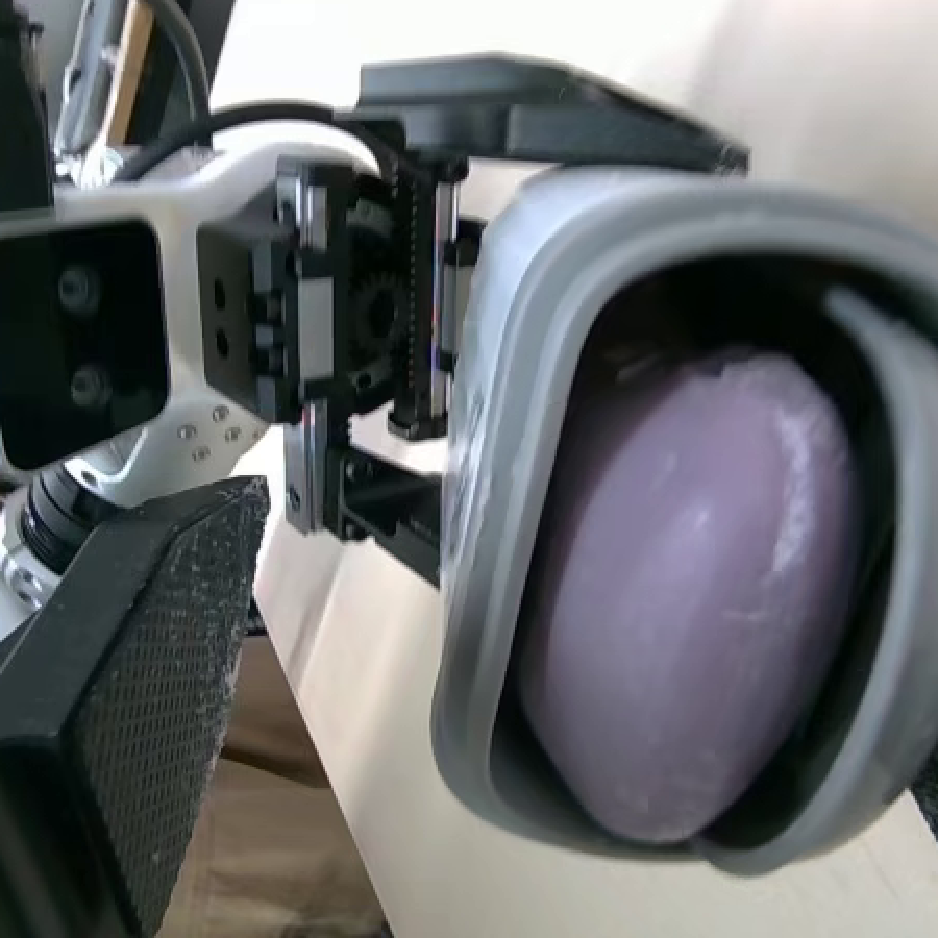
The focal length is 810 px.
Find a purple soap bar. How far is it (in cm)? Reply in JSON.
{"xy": [699, 586], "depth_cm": 5.8}
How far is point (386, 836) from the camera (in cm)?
27.4
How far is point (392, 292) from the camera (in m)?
0.171
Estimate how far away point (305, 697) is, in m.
0.344
